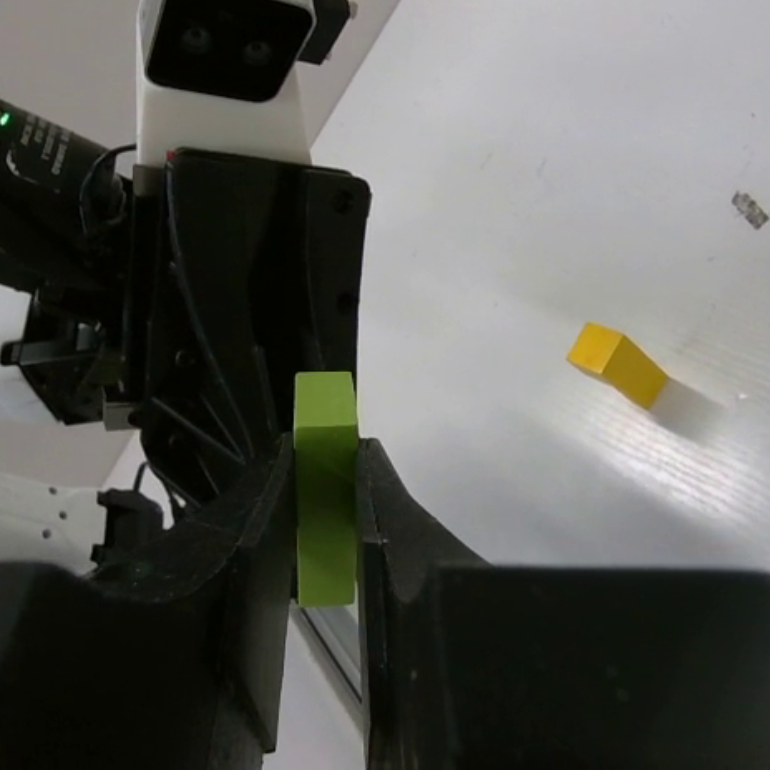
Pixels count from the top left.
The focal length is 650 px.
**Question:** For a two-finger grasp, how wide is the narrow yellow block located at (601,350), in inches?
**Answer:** The narrow yellow block located at (601,350): about 1 inch.

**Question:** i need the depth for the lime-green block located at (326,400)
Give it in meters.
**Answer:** Maybe 0.14 meters.

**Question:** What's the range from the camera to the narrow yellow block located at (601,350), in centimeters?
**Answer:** It's roughly 35 centimeters from the lens.

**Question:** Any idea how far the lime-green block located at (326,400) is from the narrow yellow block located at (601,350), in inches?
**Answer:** roughly 10 inches

